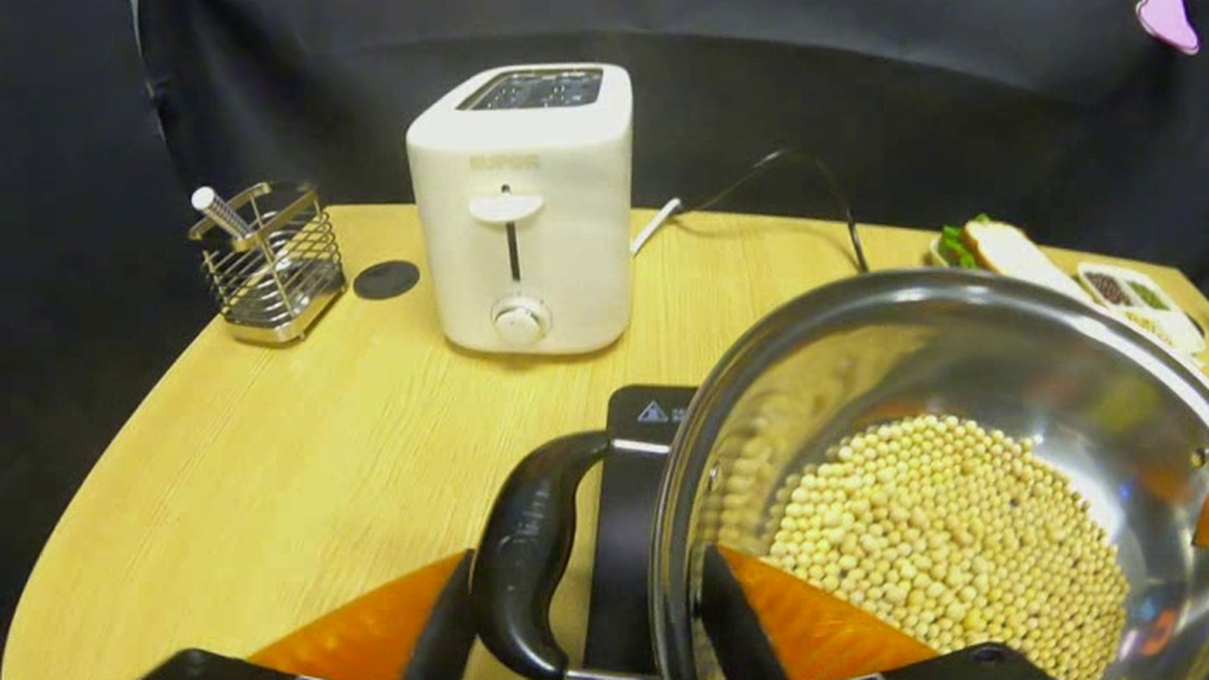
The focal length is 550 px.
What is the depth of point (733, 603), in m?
0.10
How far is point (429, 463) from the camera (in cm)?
26.4
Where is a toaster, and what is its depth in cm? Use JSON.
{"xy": [519, 144], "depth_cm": 23.9}
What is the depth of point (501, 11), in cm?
42.9
